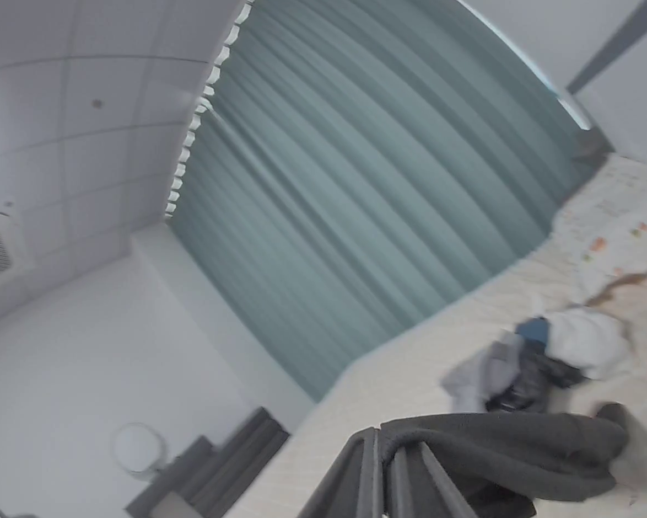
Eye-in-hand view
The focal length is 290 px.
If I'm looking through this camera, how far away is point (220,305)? 10.5 ft
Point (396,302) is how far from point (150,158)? 8.4 ft
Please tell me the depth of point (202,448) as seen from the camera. 7.4 ft
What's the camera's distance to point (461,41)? 3.9 ft
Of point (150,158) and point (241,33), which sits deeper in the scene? Point (150,158)
